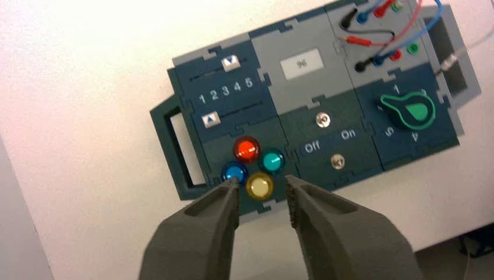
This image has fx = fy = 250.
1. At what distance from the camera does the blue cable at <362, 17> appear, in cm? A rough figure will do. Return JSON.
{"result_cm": 30}
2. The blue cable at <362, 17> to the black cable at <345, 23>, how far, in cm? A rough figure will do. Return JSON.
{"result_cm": 2}
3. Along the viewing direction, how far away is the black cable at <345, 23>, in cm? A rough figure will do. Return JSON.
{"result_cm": 30}
